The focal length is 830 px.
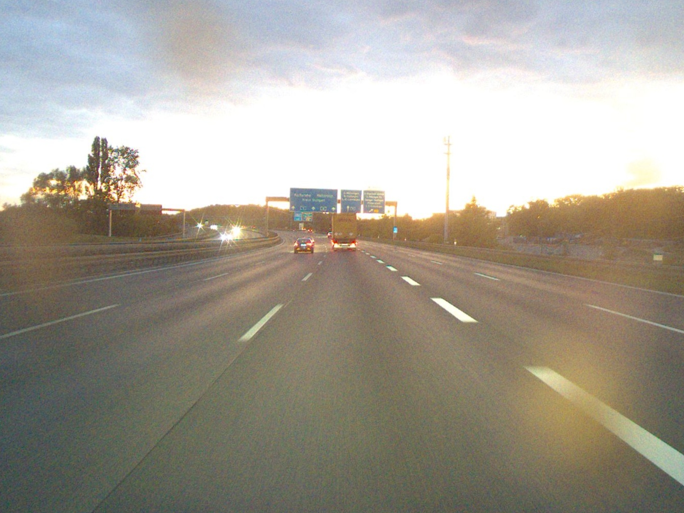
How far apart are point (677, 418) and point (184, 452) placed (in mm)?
4157

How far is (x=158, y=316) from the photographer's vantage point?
52.5ft

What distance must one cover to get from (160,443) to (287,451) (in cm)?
99

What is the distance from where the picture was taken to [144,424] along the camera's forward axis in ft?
22.4

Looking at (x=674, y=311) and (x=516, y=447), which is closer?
(x=516, y=447)

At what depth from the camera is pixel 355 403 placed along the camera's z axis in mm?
7661

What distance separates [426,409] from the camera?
739 cm

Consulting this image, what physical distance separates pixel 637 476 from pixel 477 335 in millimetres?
7486

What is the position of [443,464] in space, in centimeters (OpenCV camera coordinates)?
(68, 132, 555)

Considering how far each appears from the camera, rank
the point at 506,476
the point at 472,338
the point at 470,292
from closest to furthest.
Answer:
the point at 506,476
the point at 472,338
the point at 470,292

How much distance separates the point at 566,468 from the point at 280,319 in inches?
402

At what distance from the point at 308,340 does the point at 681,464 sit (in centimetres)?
751

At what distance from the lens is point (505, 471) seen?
5447 millimetres

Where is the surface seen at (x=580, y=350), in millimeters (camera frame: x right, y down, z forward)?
(3225, 1216, 11169)

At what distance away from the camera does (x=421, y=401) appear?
7732mm

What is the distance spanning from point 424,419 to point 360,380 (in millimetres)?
2057

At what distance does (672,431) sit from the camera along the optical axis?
655cm

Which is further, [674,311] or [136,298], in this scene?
[136,298]

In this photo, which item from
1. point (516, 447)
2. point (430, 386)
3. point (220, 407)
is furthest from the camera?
point (430, 386)

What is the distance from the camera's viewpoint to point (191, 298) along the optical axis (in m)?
20.8

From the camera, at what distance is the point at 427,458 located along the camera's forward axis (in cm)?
575

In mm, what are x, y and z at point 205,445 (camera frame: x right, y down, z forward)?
(-1008, 1335, 6213)

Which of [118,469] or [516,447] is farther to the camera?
[516,447]
